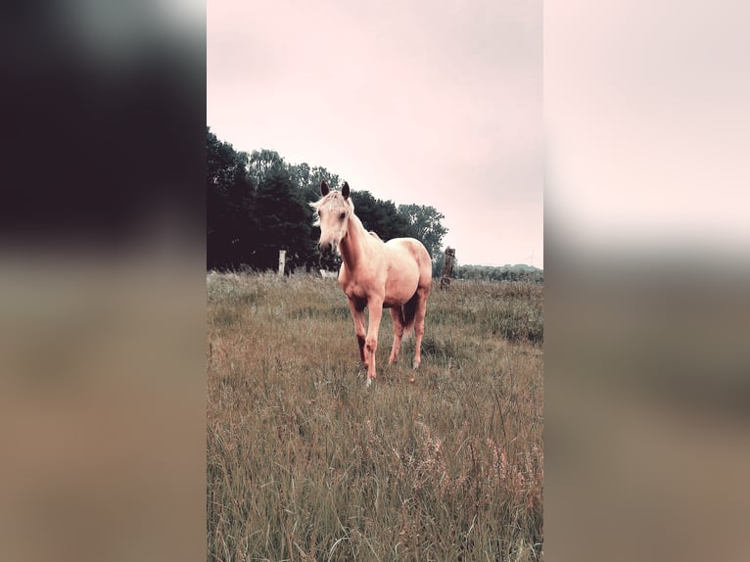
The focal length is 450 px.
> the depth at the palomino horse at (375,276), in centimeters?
407.1
